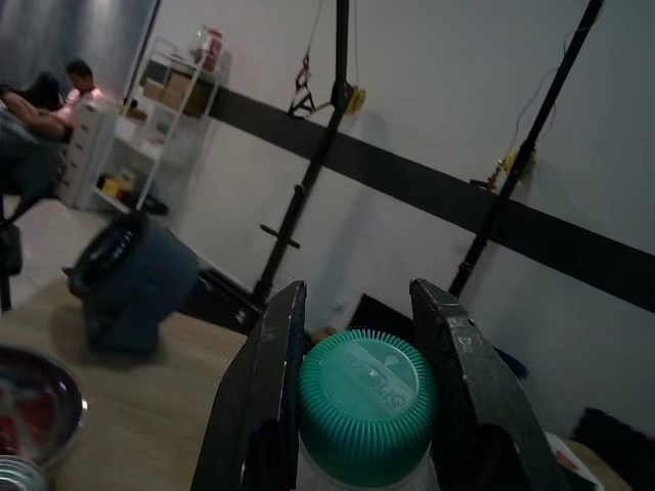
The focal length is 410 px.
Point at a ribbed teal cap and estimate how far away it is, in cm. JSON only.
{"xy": [366, 384], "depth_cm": 7.9}
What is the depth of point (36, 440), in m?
0.34
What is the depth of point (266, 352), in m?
0.08
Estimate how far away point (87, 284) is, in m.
0.53
